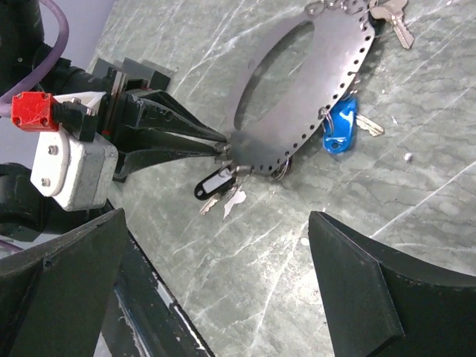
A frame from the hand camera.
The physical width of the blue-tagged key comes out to 2.2 cm.
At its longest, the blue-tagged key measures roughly 4.2 cm.
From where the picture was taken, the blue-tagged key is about 24.4 cm away.
